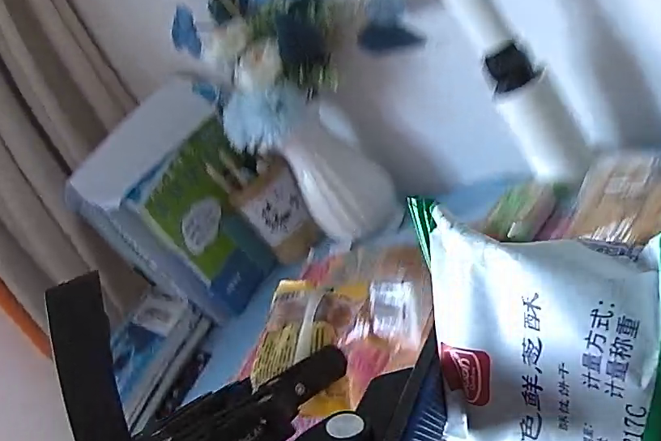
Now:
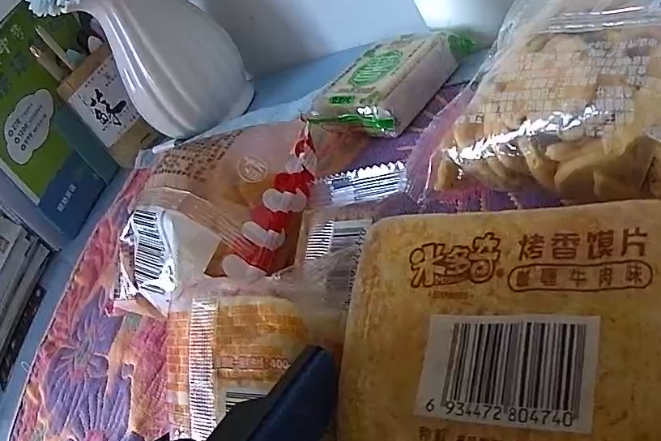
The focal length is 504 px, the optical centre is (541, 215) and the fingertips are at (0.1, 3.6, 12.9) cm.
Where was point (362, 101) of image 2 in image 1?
[510, 224]
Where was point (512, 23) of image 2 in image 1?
[587, 184]
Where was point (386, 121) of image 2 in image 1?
[523, 234]
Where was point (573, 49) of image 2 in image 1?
[614, 199]
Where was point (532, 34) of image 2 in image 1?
[597, 192]
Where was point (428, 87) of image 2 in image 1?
[543, 214]
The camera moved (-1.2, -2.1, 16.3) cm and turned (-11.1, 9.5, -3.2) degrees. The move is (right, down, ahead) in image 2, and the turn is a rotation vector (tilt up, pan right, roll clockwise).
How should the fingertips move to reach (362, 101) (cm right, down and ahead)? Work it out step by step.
Match in image 1: (510, 224)
Lens distortion: too large to triangulate
Estimated depth ≈ 17.2 cm
Right of the camera ≈ -6.5 cm
Down from the camera ≈ -4.1 cm
Offset = (right, down, depth) - fingertips = (-6.5, -4.1, 17.2) - (0.1, 3.6, 12.9) = (-6.6, -7.7, 4.3) cm
Would closing now pinch that exact spot? no
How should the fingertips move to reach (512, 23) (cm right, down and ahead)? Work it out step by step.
Match in image 1: (587, 184)
Lens distortion: too large to triangulate
Estimated depth ≈ 13.9 cm
Right of the camera ≈ -0.9 cm
Down from the camera ≈ -5.6 cm
Offset = (right, down, depth) - fingertips = (-0.9, -5.6, 13.9) - (0.1, 3.6, 12.9) = (-1.0, -9.2, 1.0) cm
Would closing now pinch that exact spot? no
